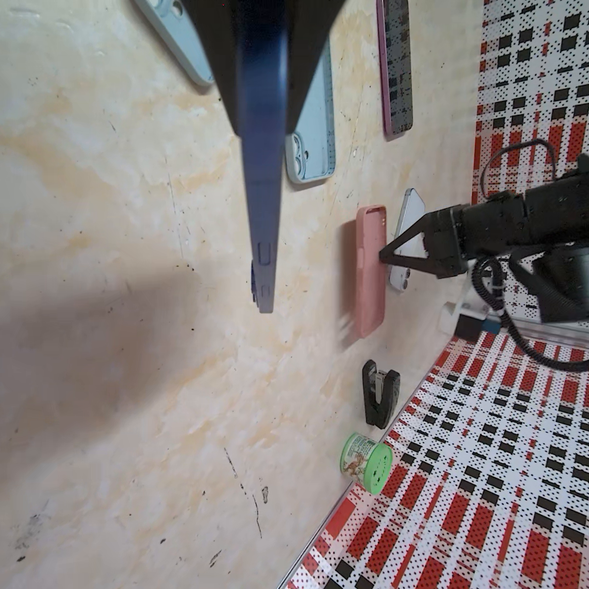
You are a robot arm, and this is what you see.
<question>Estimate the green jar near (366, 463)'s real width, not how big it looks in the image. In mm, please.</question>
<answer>~79 millimetres.</answer>
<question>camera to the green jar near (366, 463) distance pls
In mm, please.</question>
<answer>~467 millimetres.</answer>
